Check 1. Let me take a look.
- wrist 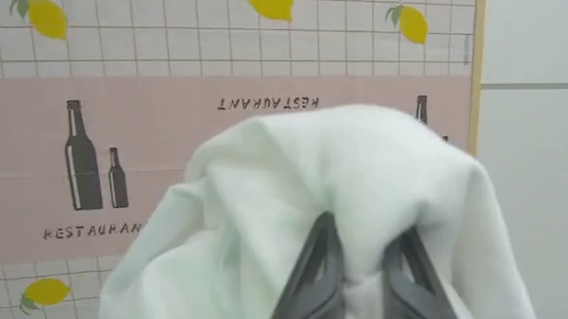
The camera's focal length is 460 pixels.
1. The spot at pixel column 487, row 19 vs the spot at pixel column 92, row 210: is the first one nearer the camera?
No
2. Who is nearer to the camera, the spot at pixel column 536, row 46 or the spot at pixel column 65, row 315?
The spot at pixel column 65, row 315
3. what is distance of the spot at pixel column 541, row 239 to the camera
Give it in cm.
About 110.7 cm
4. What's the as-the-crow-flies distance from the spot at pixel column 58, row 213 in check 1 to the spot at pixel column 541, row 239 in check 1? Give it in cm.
About 108.4 cm
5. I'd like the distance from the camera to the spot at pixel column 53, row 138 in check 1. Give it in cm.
About 78.4 cm
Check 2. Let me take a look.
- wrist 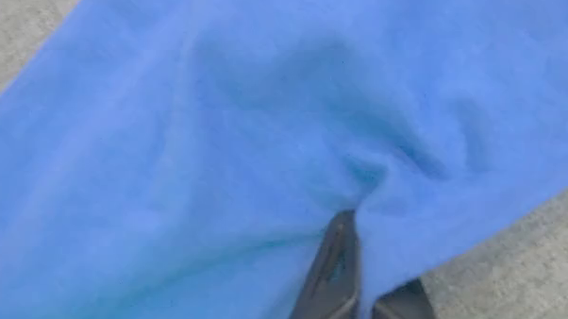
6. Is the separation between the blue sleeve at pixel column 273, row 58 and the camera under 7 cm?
No
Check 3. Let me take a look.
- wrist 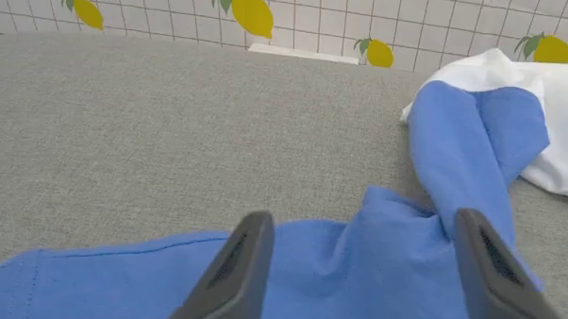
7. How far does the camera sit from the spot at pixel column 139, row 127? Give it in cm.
About 31.7 cm
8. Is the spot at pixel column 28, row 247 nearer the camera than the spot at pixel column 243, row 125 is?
Yes
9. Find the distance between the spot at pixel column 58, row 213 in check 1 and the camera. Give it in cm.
About 80.7 cm
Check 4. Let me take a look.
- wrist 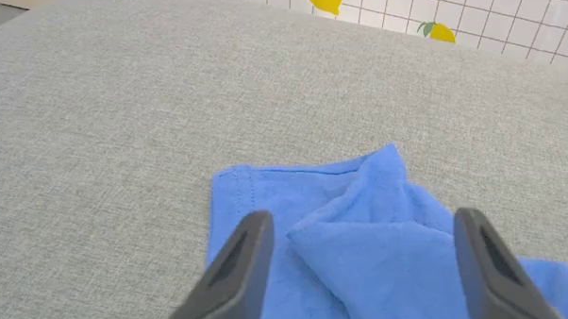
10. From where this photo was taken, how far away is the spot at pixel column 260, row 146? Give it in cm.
About 27.7 cm
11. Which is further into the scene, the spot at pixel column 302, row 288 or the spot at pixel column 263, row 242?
The spot at pixel column 302, row 288
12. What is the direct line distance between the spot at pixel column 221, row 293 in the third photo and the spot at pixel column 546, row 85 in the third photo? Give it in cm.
About 29.4 cm
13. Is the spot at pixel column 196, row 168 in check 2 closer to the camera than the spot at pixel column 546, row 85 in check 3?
Yes
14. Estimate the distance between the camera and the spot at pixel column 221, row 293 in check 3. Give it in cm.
About 8.4 cm
